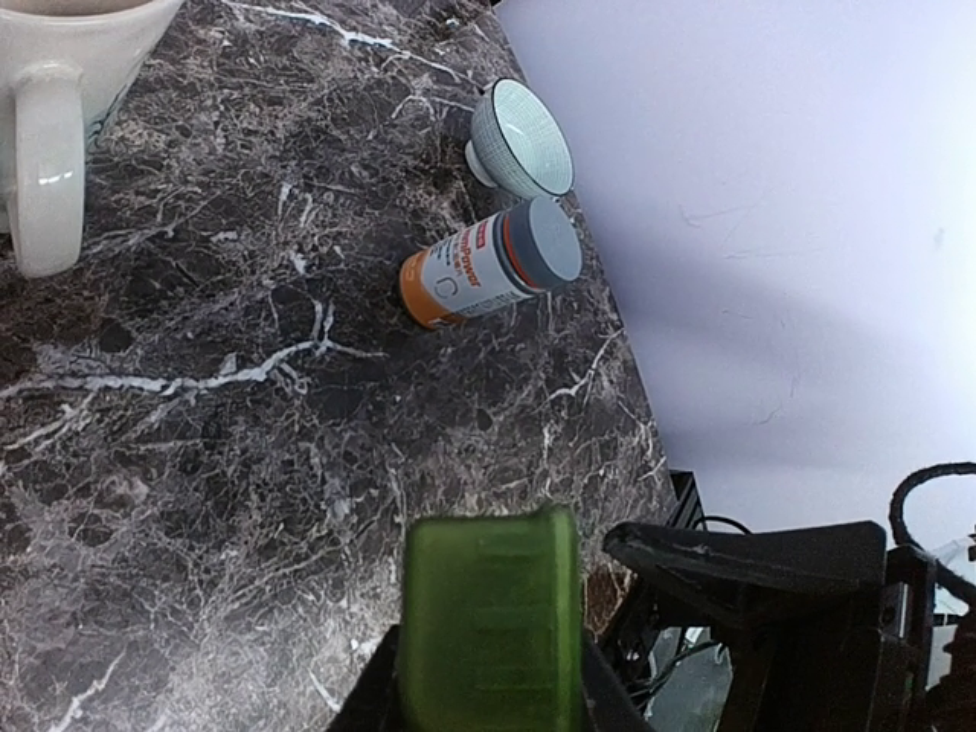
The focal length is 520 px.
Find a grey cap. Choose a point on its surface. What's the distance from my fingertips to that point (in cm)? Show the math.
Where the fingertips would meet: at (487, 645), depth ~ 9.2 cm
Grey cap: at (546, 252), depth ~ 26.9 cm
Ahead = object depth - fingertip depth = 26.9 - 9.2 = 17.7 cm
Right of the fingertips ~ 3.5 cm
Down from the fingertips ~ -11.4 cm
Straight-line distance = sqrt(ahead**2 + right**2 + down**2) = sqrt(17.7**2 + 3.5**2 + (-11.4)**2) = 21.3 cm
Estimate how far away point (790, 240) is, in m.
0.515
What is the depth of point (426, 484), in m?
0.316
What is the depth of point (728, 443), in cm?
63.4
